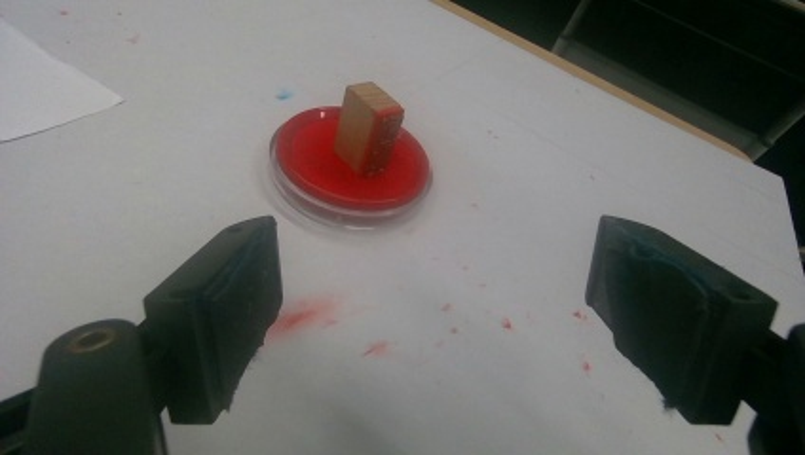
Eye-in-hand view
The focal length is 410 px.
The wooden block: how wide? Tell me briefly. The physical width of the wooden block comes out to 0.027 m.
